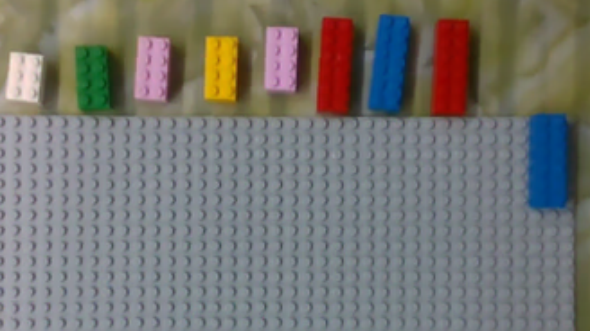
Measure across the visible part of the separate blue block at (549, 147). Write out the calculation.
True size ≈ 4.8 cm
Endpoints: (549, 114), (549, 207)
Size in the image = 207 − 114 = 93 px
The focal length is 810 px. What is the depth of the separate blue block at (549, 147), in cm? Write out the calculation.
Distance from the camera = focal length × true size ÷ size in the image = 810 × 4.8 ÷ 93 = 41.8 cm
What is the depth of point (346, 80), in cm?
41.5
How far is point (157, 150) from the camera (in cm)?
41.9
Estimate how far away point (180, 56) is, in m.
0.423
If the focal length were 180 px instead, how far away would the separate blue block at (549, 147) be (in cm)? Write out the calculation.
Distance from the camera = focal length × true size ÷ size in the image = 180 × 4.8 ÷ 93 = 9.3 cm
